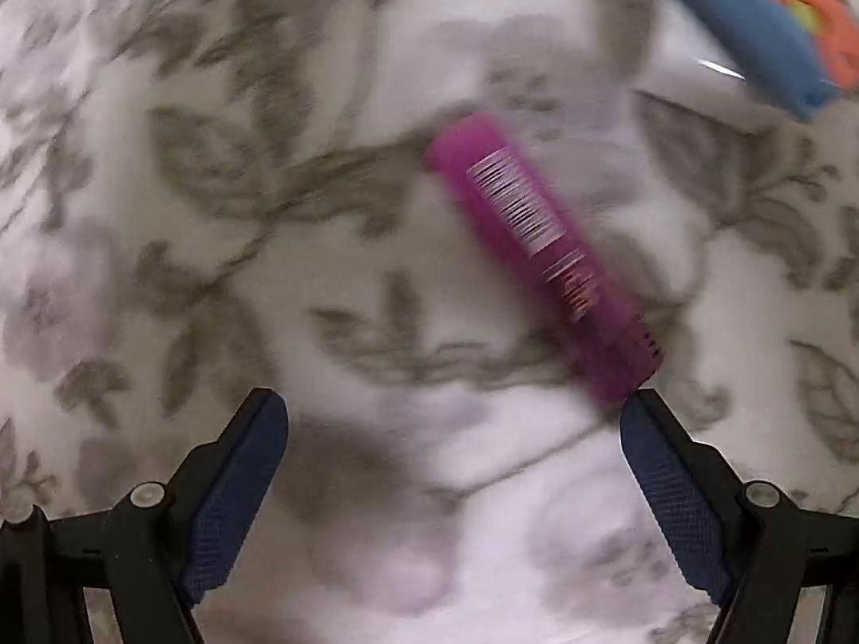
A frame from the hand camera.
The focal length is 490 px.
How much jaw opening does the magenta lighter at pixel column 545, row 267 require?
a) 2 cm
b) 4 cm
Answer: a
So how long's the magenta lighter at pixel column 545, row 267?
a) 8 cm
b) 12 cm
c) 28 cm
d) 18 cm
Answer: a
